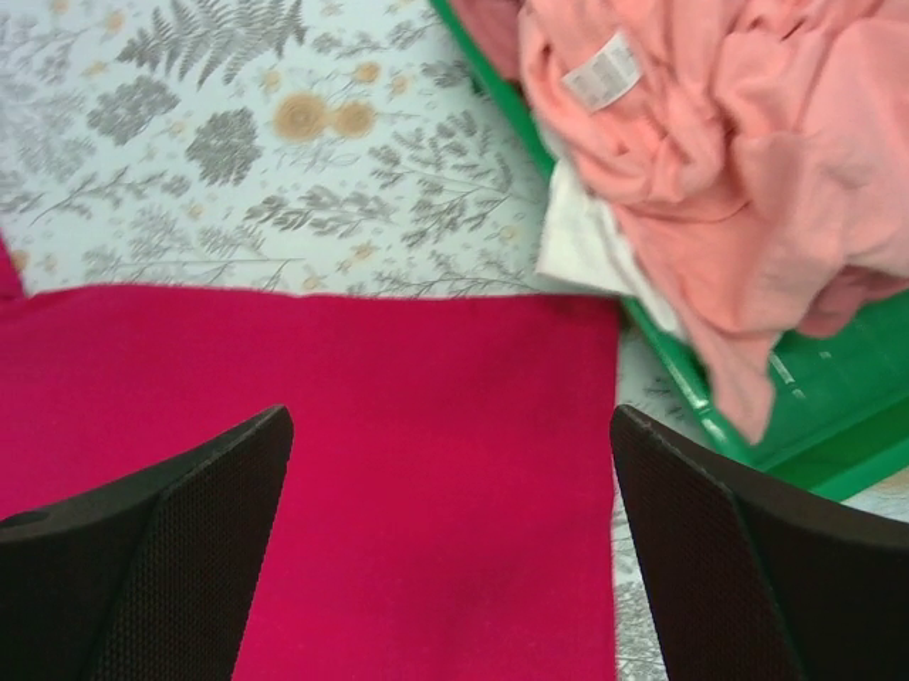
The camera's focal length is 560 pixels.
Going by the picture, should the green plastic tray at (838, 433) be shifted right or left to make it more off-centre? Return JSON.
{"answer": "right"}
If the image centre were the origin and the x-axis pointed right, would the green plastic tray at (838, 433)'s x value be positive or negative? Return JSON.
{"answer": "positive"}
